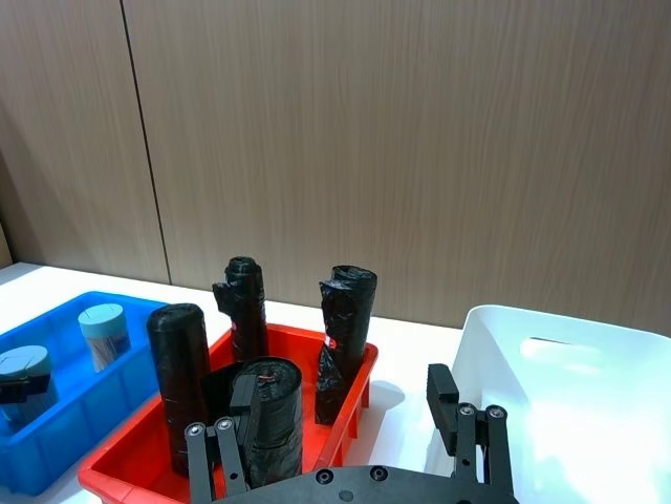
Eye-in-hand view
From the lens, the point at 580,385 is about 42.6 cm away.
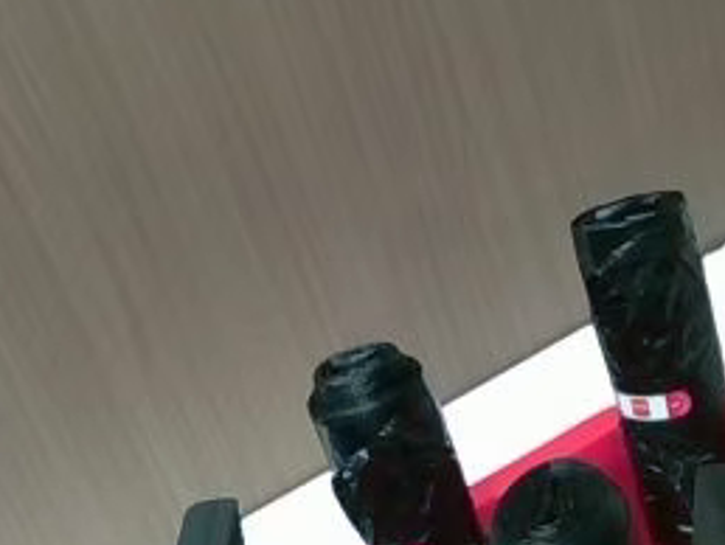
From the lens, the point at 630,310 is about 40.5 cm away.
